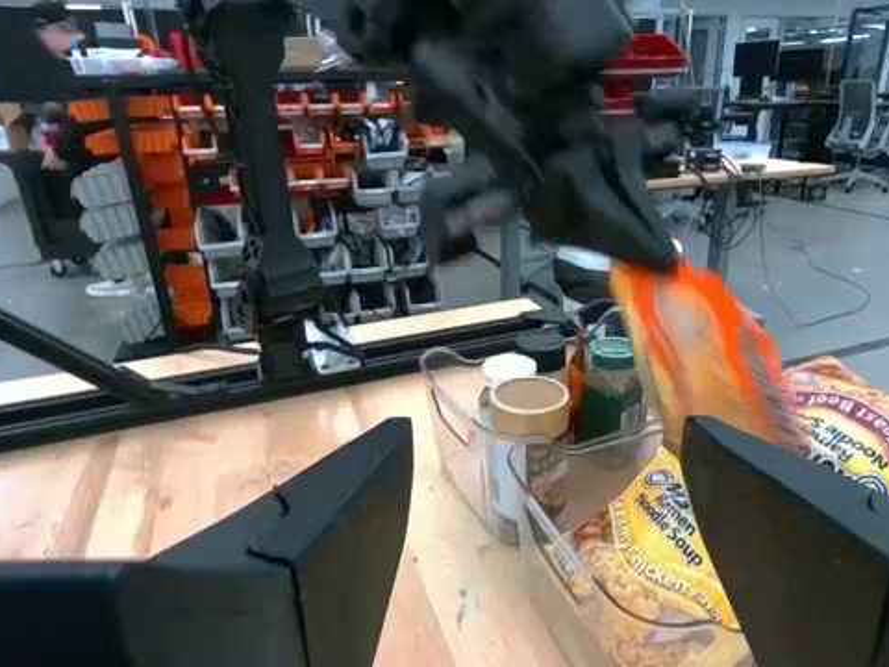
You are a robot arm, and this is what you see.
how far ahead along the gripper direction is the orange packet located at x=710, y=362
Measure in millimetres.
Still 163 millimetres.
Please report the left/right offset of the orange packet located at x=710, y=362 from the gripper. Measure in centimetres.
9.4 centimetres to the right, approximately.
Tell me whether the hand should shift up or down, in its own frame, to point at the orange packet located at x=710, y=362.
Go down.
